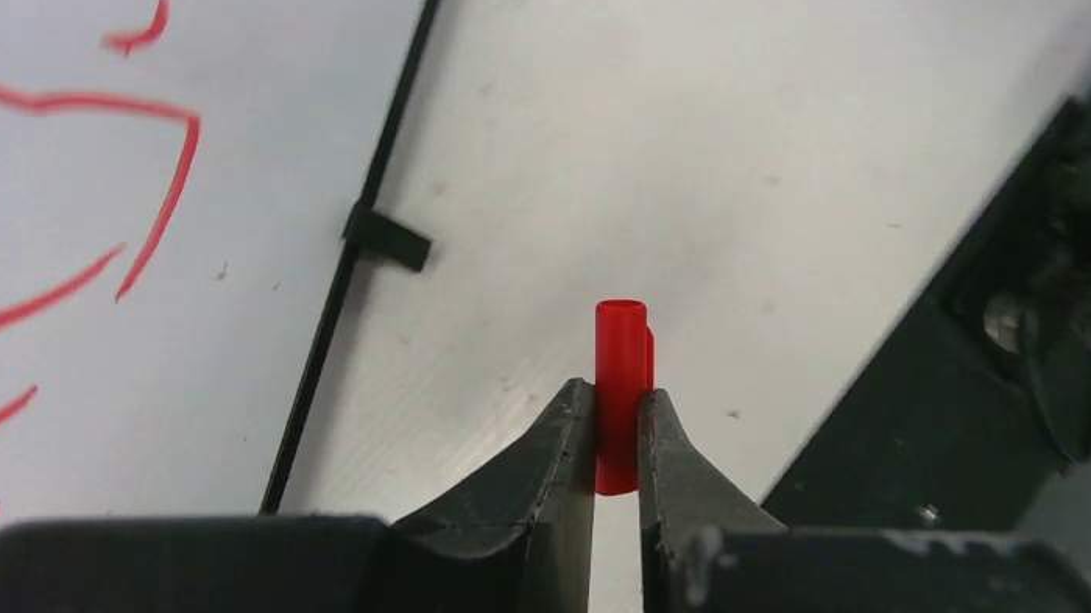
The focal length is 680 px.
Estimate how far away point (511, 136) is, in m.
0.27
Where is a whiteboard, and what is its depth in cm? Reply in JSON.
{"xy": [192, 63], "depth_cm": 18.1}
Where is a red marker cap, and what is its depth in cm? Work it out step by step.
Pixel: (624, 339)
Opposite edges: (624, 300), (624, 492)
Size in pixels = 492 - 300 = 192 px
Real size: about 3.9 cm
Distance from the camera = focal length * real size / size in pixels = 680 * 3.9 / 192 = 13.8 cm
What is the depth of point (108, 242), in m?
0.17
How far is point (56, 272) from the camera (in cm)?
16.6
